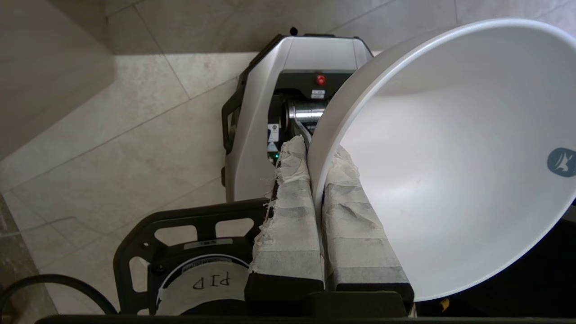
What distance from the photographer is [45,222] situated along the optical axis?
3.664 ft

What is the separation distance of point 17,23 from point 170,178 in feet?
2.44

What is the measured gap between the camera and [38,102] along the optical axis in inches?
21.03

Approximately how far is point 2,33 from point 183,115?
24.68 inches

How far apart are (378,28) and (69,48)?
978 millimetres

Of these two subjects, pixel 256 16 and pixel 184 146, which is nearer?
pixel 256 16

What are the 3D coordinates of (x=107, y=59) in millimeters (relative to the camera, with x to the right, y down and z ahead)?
(-538, -318, 858)

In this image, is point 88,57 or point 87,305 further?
point 87,305

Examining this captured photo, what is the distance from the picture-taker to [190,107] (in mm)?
1062

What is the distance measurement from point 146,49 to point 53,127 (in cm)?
41.5

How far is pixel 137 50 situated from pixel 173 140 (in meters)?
0.33

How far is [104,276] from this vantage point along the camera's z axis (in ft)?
4.19

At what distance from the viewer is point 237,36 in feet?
3.27

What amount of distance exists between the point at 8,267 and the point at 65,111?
97.5cm

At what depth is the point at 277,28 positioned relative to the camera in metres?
1.01

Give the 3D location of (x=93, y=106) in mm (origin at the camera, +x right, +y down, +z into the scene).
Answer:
(-666, -201, 985)

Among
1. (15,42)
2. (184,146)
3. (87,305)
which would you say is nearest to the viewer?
(15,42)

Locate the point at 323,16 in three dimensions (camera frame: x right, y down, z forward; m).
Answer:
(0.124, -0.531, 1.033)

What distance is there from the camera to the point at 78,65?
0.68 m

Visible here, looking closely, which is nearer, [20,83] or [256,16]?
[20,83]

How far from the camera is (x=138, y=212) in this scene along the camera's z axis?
1187 millimetres

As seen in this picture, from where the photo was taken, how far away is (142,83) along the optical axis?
992 mm

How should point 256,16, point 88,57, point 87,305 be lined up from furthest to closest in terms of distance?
point 87,305 → point 256,16 → point 88,57
